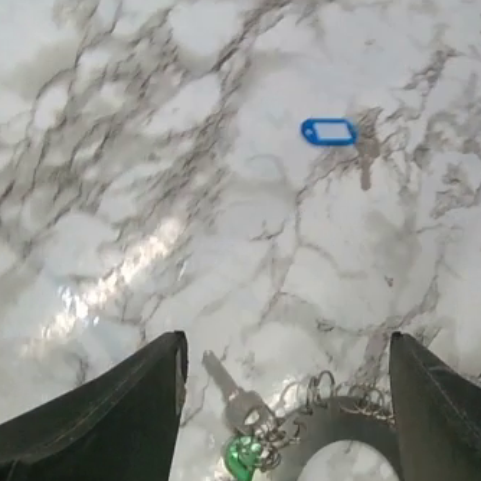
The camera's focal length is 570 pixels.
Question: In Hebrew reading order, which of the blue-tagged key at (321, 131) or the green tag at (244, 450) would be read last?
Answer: The green tag

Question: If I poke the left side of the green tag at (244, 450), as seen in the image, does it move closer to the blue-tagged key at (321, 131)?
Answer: Yes

